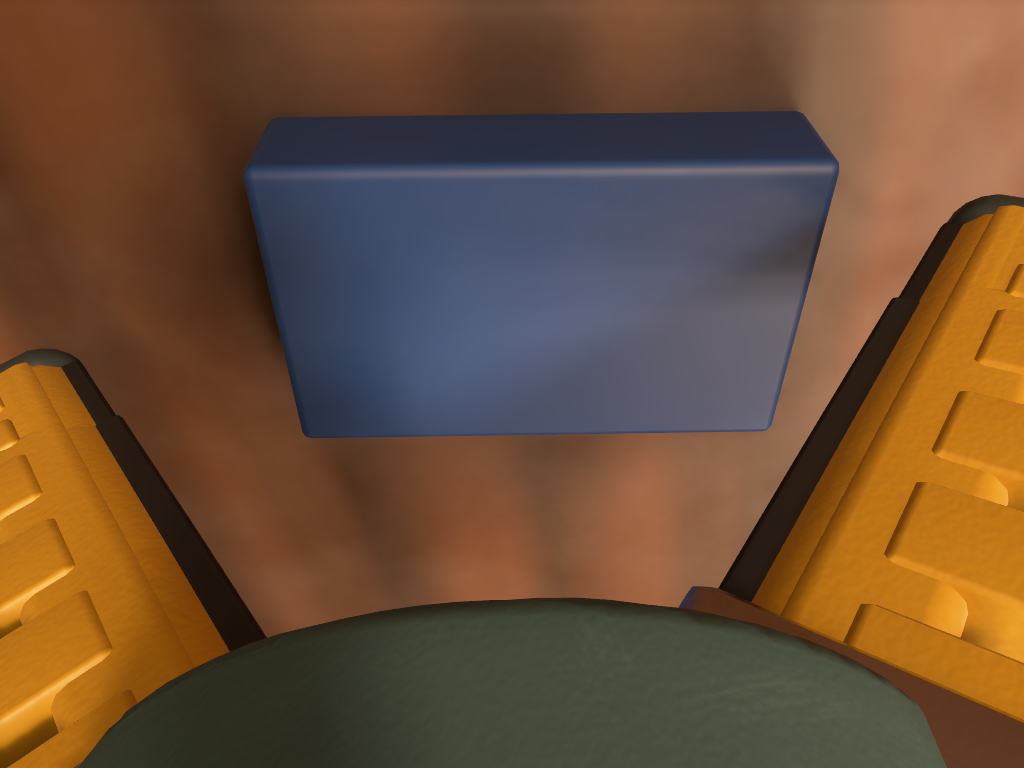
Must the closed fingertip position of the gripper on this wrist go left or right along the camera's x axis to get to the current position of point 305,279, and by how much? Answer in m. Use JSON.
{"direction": "left", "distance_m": 0.033}

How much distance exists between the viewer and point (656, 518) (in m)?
0.206

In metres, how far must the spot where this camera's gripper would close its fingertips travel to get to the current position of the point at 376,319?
0.032

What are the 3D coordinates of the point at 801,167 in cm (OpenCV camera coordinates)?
(4.3, -3.2, 12.4)

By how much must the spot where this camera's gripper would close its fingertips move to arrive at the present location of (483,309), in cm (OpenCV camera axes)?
(-0.4, -1.0, 2.1)

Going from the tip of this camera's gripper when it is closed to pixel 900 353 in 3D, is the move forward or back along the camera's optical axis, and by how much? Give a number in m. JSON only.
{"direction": "back", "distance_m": 0.035}

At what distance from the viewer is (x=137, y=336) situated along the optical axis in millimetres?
167

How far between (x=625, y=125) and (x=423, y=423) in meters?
0.064

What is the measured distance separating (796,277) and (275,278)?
3.34 inches

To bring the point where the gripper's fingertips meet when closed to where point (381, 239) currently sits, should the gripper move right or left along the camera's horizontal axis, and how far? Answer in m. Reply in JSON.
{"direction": "left", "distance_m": 0.020}

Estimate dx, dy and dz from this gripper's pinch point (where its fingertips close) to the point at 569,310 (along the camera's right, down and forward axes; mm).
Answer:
(10, -10, 21)

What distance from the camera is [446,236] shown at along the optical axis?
13.0 centimetres

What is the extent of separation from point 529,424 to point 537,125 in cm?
5.4

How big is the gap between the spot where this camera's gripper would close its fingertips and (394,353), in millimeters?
33

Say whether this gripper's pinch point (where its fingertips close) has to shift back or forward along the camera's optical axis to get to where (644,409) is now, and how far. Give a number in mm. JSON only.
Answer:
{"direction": "forward", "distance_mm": 36}

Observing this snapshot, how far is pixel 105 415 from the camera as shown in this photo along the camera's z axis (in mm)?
101

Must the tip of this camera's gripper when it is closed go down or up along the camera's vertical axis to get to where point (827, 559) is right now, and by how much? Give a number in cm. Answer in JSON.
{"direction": "down", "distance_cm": 1.6}

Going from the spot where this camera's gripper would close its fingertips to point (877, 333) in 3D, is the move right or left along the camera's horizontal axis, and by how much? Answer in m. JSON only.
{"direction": "right", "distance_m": 0.039}

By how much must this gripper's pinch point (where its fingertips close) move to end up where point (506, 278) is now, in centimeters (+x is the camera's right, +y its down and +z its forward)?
(0.0, -1.4, 1.7)

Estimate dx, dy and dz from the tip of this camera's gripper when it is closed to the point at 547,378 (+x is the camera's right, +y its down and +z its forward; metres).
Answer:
(0.007, 0.002, 0.030)
